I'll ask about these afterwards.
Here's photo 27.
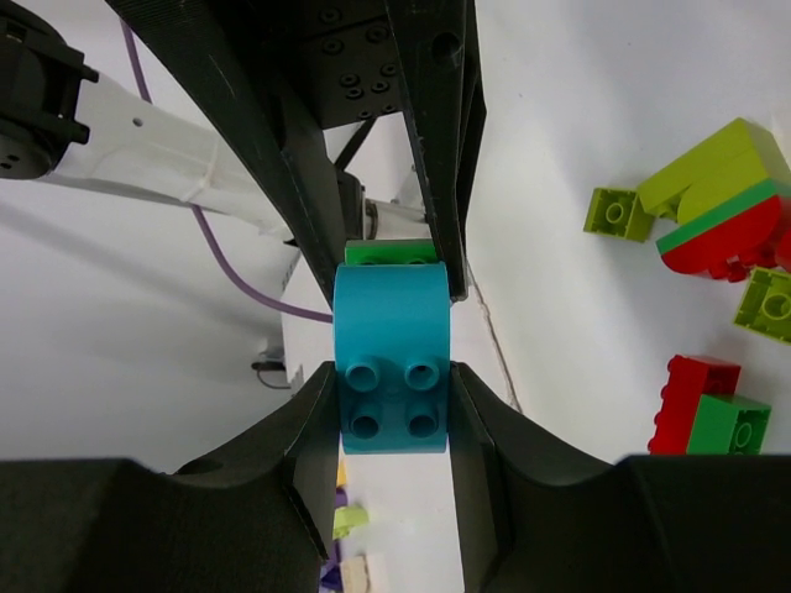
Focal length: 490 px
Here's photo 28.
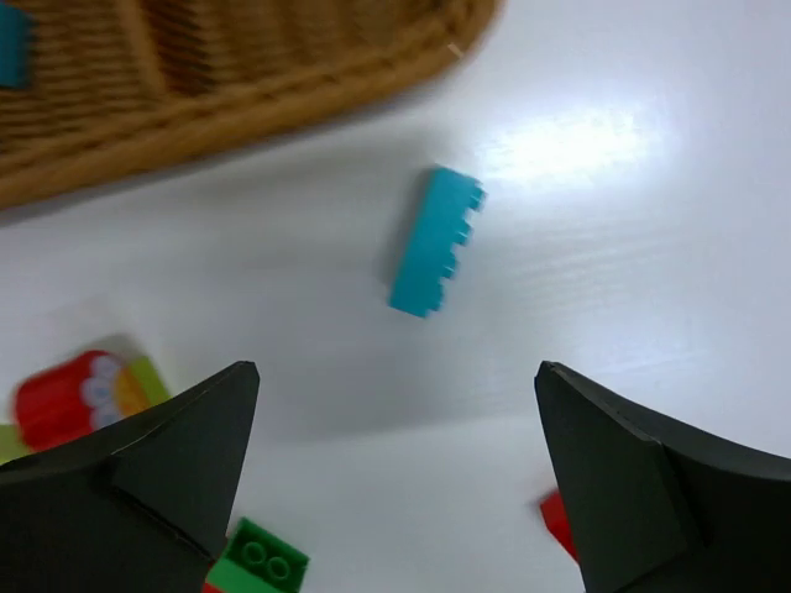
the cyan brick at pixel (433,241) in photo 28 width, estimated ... 0.8 inches
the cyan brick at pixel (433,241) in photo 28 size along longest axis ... 2.5 inches
